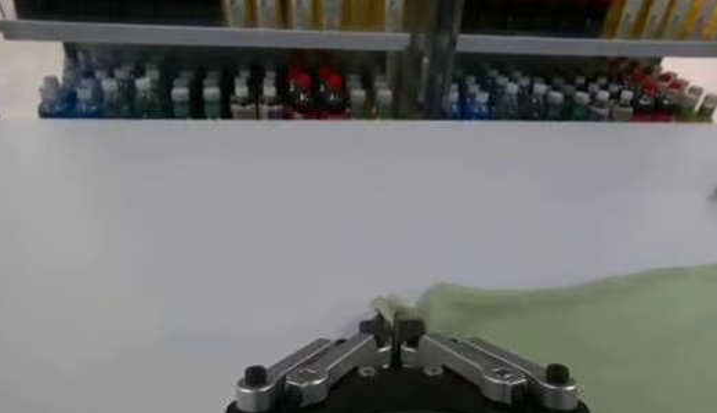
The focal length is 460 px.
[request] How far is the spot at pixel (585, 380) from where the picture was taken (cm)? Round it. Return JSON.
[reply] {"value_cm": 20}
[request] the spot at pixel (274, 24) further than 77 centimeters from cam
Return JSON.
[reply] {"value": true}
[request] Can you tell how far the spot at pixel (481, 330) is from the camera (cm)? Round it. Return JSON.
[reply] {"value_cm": 23}
